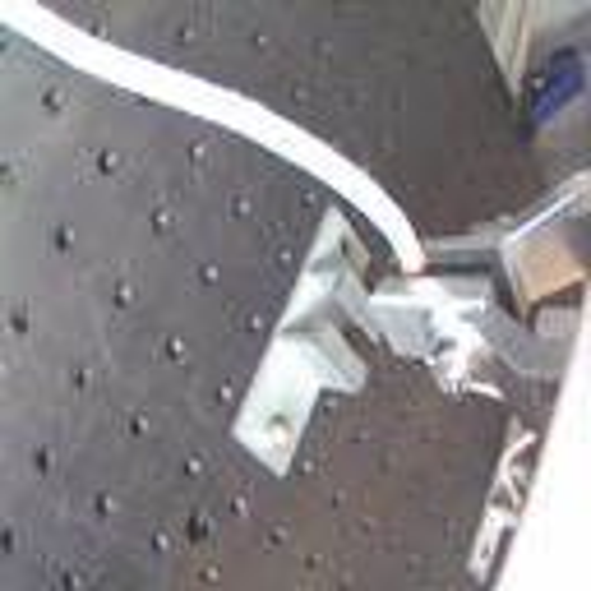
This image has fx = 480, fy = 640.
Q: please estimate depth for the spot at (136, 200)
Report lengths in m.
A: 0.164 m
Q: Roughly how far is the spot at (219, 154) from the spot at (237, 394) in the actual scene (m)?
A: 0.071 m
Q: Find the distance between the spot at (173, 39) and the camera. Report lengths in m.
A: 0.172 m
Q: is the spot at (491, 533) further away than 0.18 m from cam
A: yes
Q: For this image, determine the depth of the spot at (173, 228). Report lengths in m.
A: 0.173 m
